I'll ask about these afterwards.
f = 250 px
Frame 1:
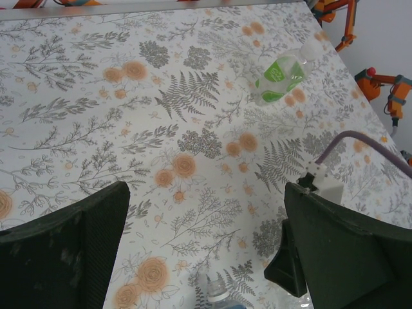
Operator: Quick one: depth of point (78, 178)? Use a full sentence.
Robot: Point (78, 178) lies at roughly 35.8 centimeters from the camera.
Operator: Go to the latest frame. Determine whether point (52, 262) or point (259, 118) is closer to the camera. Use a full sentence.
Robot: Of point (52, 262) and point (259, 118), nearest the camera position is point (52, 262).
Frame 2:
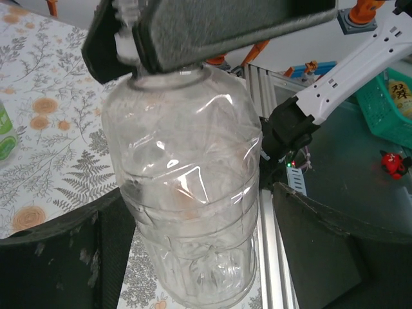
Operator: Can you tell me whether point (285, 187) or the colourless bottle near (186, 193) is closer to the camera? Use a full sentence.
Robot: In the comparison between point (285, 187) and the colourless bottle near (186, 193), the closer to the camera is the colourless bottle near (186, 193).
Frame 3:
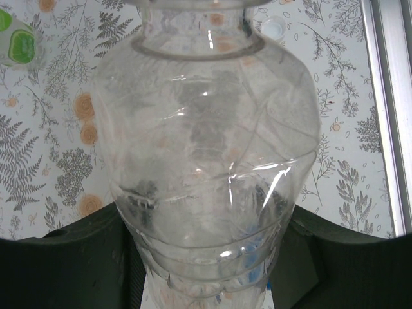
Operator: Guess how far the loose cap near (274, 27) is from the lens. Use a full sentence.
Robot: From where the picture was taken, the loose cap near (274, 27) is about 30.8 centimeters away.
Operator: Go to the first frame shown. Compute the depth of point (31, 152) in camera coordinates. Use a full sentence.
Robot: The camera sees point (31, 152) at a depth of 34.5 centimeters.
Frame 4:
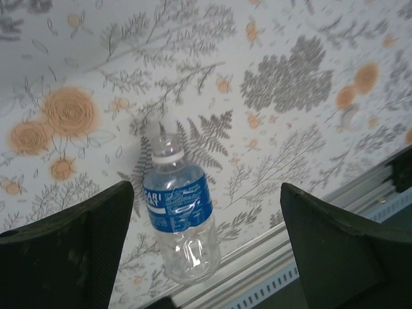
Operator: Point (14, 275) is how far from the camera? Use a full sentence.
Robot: The range from the camera to point (14, 275) is 6.1 centimeters.
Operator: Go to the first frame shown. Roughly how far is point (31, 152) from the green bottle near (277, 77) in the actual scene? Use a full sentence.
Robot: Measured in 3D, the distance from point (31, 152) to the green bottle near (277, 77) is 42.2 centimeters.
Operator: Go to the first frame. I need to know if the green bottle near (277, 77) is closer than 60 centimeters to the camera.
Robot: Yes
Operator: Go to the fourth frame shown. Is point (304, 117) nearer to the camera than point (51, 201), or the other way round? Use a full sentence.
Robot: Between point (51, 201) and point (304, 117), the one more in the foreground is point (51, 201).
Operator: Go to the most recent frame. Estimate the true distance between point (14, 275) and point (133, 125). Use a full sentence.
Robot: Measured in 3D, the distance from point (14, 275) to point (133, 125) is 20.3 centimeters.
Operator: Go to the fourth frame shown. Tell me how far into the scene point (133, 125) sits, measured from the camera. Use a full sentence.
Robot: Point (133, 125) has a depth from the camera of 25.3 centimeters.
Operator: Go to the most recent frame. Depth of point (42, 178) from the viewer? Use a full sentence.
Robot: The distance from the camera to point (42, 178) is 23.9 centimeters.
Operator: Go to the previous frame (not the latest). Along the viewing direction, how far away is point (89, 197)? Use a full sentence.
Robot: From the lens, point (89, 197) is about 35.8 centimeters away.
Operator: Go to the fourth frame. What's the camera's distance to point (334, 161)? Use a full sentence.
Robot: Relative to the camera, point (334, 161) sits at a depth of 36.8 centimeters.
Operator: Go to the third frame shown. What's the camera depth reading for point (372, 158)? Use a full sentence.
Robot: The distance between the lens and point (372, 158) is 28.7 centimeters.
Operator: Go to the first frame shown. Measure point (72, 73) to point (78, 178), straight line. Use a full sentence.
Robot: The segment joining point (72, 73) and point (78, 178) has a length of 17.5 centimeters.
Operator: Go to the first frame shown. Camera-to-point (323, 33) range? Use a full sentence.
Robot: In camera coordinates, point (323, 33) has a depth of 75.3 centimeters.
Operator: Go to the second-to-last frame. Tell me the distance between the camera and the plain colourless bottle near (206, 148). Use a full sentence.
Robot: The photo places the plain colourless bottle near (206, 148) at a depth of 32.4 centimeters.
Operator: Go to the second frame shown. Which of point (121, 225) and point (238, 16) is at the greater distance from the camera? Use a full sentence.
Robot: Comparing point (238, 16) and point (121, 225), the more distant object is point (121, 225).
